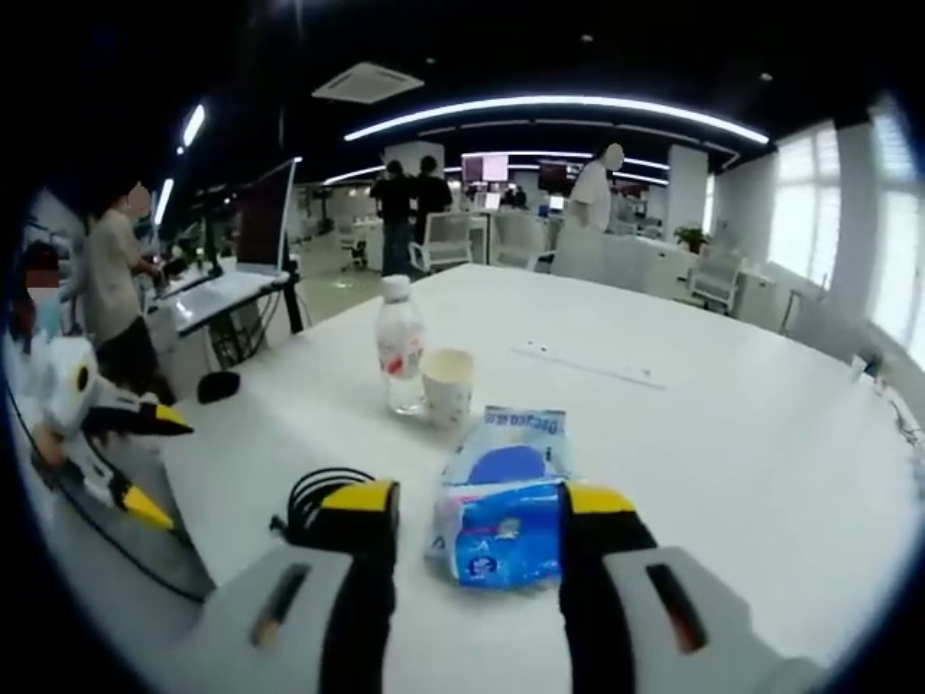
### 12 centimetres wide hole, the paper cup at x=448, y=369 pass or not
Answer yes or no.
yes

### Of the blue plastic-wrapped tissue pack at x=496, y=512 and the paper cup at x=448, y=369, which one is farther from the camera?
paper cup

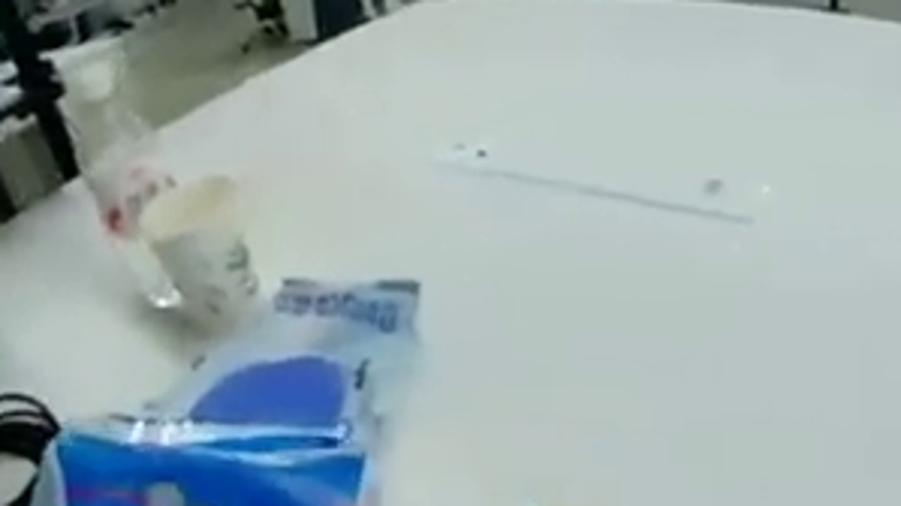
### Of the blue plastic-wrapped tissue pack at x=191, y=462 and the paper cup at x=191, y=224, which one is farther from the camera?
paper cup

